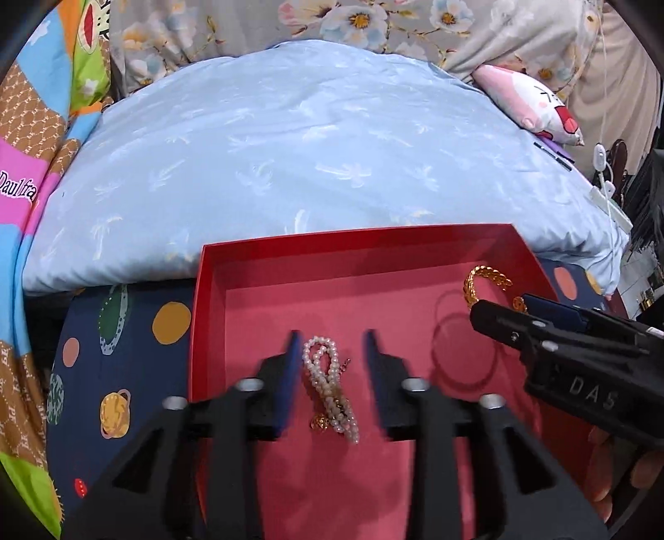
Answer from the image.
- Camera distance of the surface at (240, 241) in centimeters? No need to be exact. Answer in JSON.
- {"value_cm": 14}
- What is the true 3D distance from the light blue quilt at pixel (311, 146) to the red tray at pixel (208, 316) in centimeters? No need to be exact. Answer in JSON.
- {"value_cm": 19}
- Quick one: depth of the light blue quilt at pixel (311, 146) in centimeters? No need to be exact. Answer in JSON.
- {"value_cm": 24}
